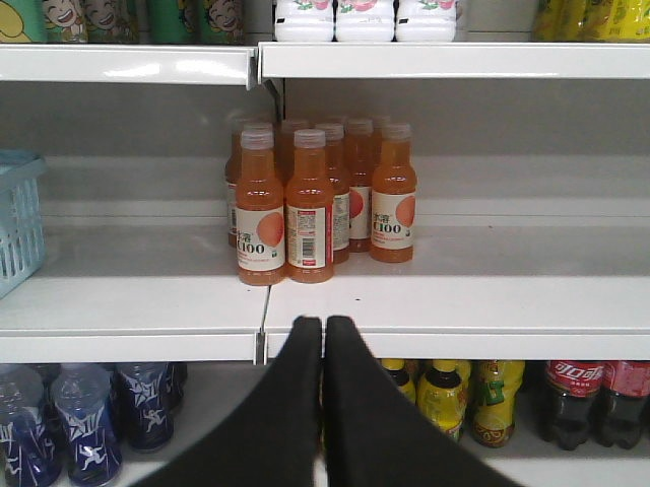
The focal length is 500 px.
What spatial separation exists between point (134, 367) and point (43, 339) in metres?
0.203

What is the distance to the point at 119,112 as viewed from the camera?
0.812m

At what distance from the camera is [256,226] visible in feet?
2.061

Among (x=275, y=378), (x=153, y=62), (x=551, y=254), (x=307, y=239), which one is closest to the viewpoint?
(x=275, y=378)

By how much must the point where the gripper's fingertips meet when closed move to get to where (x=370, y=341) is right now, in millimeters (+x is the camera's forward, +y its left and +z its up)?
(439, -52, -96)

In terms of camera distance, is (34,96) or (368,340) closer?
(368,340)

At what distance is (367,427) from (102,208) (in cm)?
88.1

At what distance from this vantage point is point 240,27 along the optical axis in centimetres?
71.3

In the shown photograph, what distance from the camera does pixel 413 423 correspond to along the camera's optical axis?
74mm

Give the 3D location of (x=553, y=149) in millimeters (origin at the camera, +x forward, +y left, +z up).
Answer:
(839, -381, 130)

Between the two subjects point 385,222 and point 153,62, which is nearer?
point 153,62

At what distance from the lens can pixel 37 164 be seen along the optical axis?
649 mm

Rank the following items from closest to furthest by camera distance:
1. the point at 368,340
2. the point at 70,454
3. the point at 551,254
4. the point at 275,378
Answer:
the point at 275,378
the point at 368,340
the point at 70,454
the point at 551,254

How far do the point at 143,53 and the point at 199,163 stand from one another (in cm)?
40.3

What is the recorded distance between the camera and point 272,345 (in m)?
0.559

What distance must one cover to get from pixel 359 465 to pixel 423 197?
82.5cm

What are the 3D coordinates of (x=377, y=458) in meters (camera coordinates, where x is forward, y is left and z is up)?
(0.064, -0.007, -0.029)

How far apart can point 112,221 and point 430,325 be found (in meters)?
0.577

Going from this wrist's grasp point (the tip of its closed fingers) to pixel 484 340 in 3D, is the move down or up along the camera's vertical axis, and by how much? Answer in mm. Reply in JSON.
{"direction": "down", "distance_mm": 95}

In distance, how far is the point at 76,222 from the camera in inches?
34.06

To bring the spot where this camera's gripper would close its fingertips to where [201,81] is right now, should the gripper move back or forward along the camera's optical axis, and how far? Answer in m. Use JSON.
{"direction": "forward", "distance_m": 0.337}

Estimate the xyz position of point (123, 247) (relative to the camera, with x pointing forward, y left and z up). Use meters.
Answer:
(0.779, 0.307, -0.029)

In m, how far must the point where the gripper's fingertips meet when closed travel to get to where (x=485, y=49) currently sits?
0.404

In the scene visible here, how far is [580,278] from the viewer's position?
2.258 ft

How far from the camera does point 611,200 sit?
2.848 feet

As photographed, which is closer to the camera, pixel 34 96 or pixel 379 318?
pixel 379 318

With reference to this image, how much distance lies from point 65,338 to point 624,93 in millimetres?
867
